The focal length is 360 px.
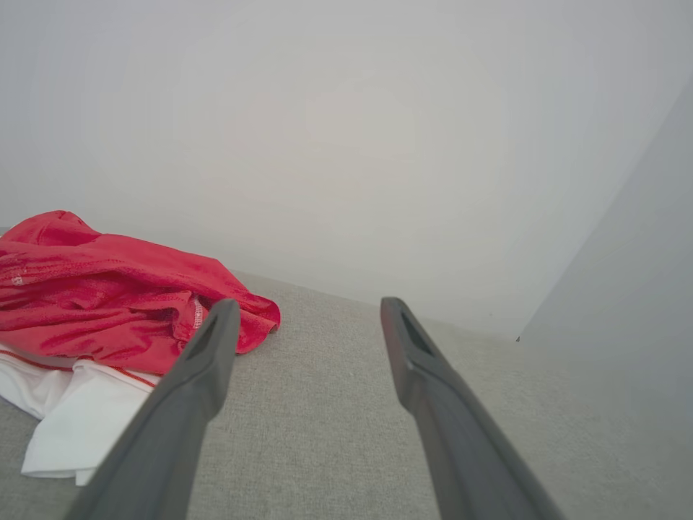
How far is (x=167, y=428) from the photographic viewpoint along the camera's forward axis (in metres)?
0.063

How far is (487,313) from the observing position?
0.742m

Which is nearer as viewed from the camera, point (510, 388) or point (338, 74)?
point (510, 388)

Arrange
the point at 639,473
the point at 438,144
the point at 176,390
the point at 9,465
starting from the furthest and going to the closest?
the point at 438,144, the point at 639,473, the point at 9,465, the point at 176,390

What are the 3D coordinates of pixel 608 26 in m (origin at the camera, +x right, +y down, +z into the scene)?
(0.399, -0.356, 0.544)

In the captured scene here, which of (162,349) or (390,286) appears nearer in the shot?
(162,349)

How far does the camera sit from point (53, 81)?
1.444 feet

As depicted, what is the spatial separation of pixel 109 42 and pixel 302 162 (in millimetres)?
310

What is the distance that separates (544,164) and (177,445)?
2.304 ft

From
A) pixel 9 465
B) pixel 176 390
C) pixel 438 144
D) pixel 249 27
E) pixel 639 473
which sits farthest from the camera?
pixel 438 144

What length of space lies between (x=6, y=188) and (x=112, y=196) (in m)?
0.163

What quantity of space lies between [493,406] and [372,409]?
12.8cm

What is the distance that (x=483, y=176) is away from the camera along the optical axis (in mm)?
621

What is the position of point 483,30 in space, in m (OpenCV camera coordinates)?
(0.200, -0.336, 0.520)

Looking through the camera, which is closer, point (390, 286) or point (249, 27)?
point (249, 27)

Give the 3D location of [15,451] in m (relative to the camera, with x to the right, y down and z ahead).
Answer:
(-0.190, 0.111, 0.183)

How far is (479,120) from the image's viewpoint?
0.580 metres

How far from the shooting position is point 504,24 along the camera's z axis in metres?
0.521

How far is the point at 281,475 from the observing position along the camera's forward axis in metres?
0.226

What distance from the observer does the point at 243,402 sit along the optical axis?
26.2 centimetres

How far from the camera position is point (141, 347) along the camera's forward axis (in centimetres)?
22.6

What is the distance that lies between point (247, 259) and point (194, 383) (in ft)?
1.848

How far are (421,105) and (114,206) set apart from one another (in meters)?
0.511
